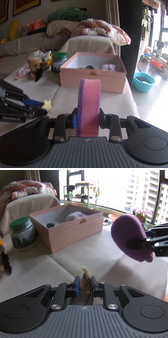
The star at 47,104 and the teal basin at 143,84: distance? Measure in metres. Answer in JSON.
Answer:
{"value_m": 1.196}
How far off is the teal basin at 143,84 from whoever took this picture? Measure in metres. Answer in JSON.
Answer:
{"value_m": 1.059}
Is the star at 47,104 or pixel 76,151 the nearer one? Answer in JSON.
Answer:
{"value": "pixel 76,151"}
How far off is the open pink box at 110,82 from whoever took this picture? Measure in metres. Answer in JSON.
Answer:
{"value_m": 0.269}
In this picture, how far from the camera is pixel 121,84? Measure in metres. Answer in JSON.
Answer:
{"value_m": 0.264}
